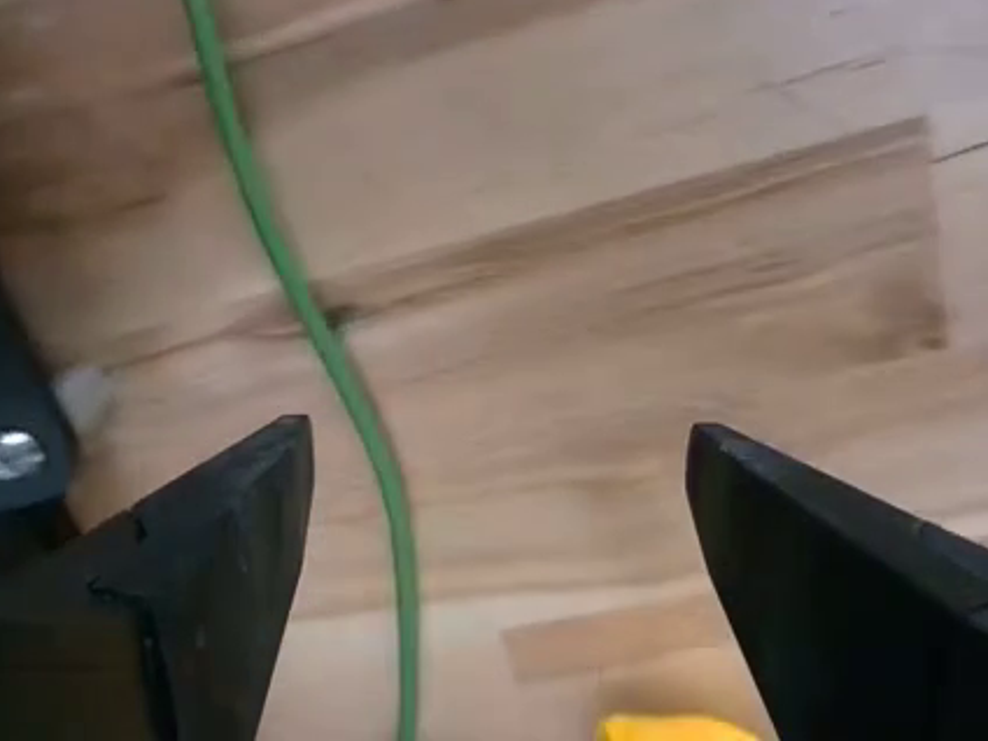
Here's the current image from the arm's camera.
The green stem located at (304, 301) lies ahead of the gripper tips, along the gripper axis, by 38mm.
